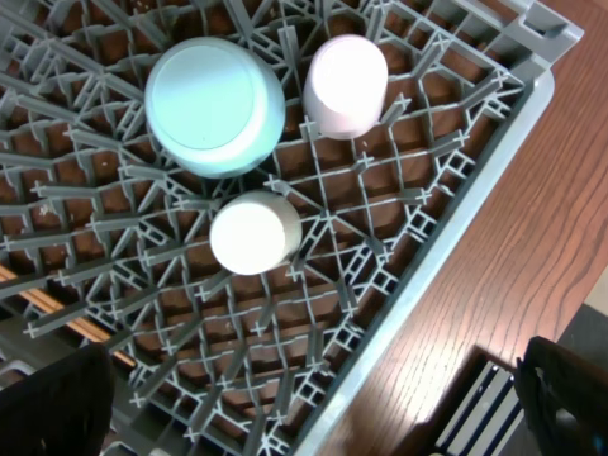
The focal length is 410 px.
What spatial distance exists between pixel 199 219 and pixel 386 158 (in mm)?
195

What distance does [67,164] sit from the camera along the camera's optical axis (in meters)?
0.424

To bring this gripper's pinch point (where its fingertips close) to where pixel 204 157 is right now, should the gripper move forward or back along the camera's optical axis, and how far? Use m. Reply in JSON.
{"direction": "forward", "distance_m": 0.236}

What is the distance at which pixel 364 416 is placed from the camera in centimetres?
43.1

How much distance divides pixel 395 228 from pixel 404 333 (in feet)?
0.362

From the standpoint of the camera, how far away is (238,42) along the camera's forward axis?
400mm

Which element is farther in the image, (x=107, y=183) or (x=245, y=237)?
(x=107, y=183)

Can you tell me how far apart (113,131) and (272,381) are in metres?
0.300

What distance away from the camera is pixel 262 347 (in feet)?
1.376

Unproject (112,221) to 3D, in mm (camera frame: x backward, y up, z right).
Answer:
(-409, 7, -190)

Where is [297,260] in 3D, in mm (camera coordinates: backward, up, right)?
(-399, -31, -7)

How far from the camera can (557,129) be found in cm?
40.1

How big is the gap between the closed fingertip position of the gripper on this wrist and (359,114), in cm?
26.7

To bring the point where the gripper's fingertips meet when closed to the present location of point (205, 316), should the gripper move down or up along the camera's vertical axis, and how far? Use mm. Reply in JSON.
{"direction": "down", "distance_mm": 55}

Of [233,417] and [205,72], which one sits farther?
[233,417]

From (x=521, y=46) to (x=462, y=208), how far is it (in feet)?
0.488

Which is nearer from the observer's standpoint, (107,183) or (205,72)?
(205,72)

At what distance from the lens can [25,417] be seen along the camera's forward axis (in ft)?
0.228

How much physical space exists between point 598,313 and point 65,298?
4.419 feet

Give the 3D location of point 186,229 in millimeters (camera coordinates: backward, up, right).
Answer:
(-418, -2, -118)

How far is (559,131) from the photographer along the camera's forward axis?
401 mm

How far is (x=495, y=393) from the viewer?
0.412m

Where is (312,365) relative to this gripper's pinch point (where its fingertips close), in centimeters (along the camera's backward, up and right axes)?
(-30.1, -9.8, 0.7)

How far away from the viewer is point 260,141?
0.338 metres

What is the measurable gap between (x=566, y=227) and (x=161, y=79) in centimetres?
40.4
